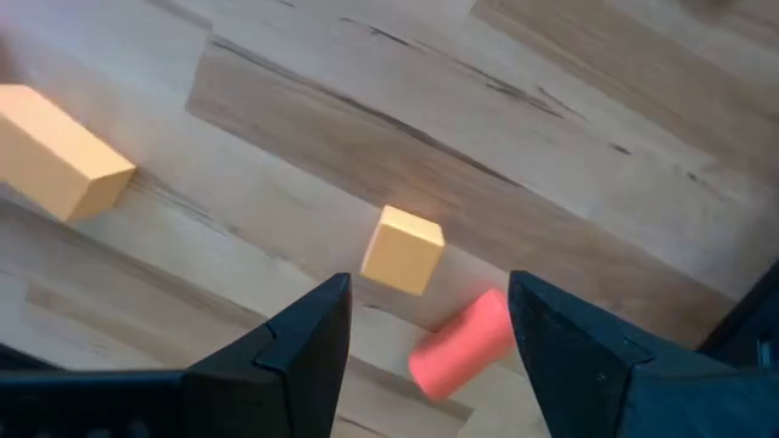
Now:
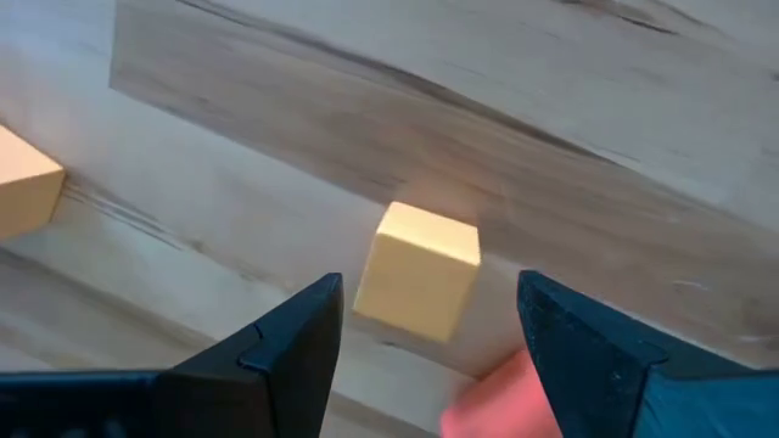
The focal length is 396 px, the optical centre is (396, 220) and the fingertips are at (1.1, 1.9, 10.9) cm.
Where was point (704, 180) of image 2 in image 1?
[578, 203]
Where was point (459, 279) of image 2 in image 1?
[431, 255]
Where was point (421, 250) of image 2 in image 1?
[409, 235]
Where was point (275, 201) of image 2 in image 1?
[300, 200]
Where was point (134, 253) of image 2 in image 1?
[182, 235]
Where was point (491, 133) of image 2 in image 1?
[452, 164]
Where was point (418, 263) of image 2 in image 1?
[407, 243]
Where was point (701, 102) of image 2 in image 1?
[576, 158]
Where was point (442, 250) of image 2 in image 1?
[422, 235]
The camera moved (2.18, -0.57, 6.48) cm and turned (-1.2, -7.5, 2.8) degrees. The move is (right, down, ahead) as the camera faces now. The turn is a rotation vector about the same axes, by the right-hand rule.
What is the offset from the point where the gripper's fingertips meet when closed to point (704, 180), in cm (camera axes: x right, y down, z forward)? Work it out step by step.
Same point in image 1: (578, 203)
Lens distortion: small
Corrected for the turn = (578, 203) rotated by (1.2, 7.5, -2.8) degrees = (644, 182)
Shift in x = 644 - 704 = -60 px
Pixels from centre = 644 - 396 = 248 px
Depth = (focal length × move right - pixels from centre × move ahead) / shift = (396 × 2.18 - 248 × 6.48) / (-60) = (863.28 - 1607.04) / (-60) = -743.76 / (-60) = 12.4 cm
Right of the camera ≈ 9.8 cm
Down from the camera ≈ -1.3 cm
From the fingertips = (right, down, depth) - fingertips = (9.8, -1.3, 12.4) - (1.1, 1.9, 10.9) = (8.7, -3.2, 1.5) cm
If I closed now, would that point be between the fingertips? no
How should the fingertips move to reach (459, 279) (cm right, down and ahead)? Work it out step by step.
Same point in image 1: (431, 255)
Lens distortion: small
Corrected for the turn = (431, 255) rotated by (1.2, 7.5, -2.8) degrees = (486, 244)
Shift in y = 244 - 279 = -35 px
Pixels from centre = 244 - 220 = 24 px
Depth = (focal length × move down - pixels from centre × move ahead) / shift = (396 × (-0.57) - 24 × 6.48) / (-35) = (-225.72 - 155.52) / (-35) = -381.24 / (-35) = 10.9 cm
Right of the camera = (x - centre x) × depth / focal length = (459 - 396) × 10.9 / 396 = 1.7 cm
Down from the camera = (y - centre y) × depth / focal length = (279 - 220) × 10.9 / 396 = 1.6 cm
From the fingertips = (right, down, depth) - fingertips = (1.7, 1.6, 10.9) - (1.1, 1.9, 10.9) = (0.6, -0.3, 0.0) cm
If I closed now, would that point be between the fingertips? yes
